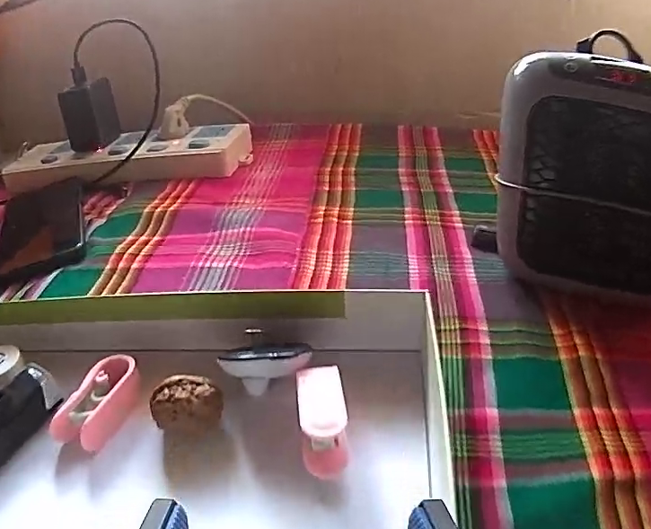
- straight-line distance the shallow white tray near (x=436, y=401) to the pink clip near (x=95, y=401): 14.7 cm.
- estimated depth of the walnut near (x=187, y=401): 20.9 cm.
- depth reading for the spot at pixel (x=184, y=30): 56.7 cm.
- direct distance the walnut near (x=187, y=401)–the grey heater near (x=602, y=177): 22.4 cm.
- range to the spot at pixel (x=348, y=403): 23.2 cm.
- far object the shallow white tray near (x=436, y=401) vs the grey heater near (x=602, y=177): The grey heater.
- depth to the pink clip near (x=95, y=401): 22.6 cm.
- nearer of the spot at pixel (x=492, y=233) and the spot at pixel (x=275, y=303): The spot at pixel (x=275, y=303).
